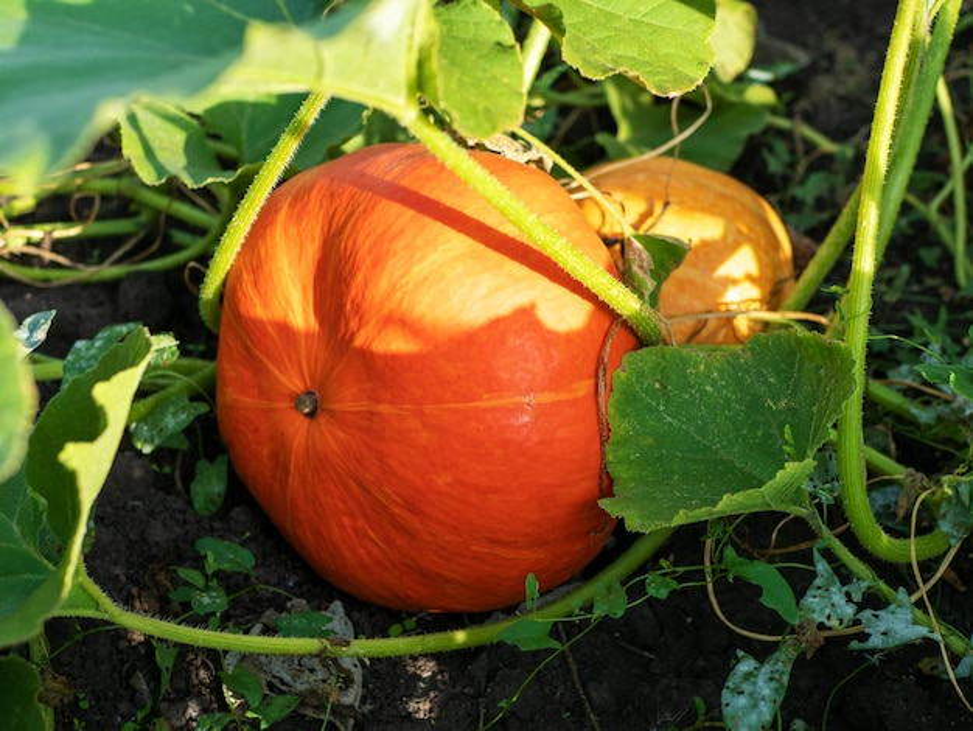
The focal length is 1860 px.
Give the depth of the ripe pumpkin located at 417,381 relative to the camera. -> About 111.2 centimeters from the camera.
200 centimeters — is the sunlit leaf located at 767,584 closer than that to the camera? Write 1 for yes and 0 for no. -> 1
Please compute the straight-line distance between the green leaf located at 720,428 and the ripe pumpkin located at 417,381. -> That's roughly 18.3 centimeters.
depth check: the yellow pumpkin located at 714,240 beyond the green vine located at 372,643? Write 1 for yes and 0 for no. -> 1
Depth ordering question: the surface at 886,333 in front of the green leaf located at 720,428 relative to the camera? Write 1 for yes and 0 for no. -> 0
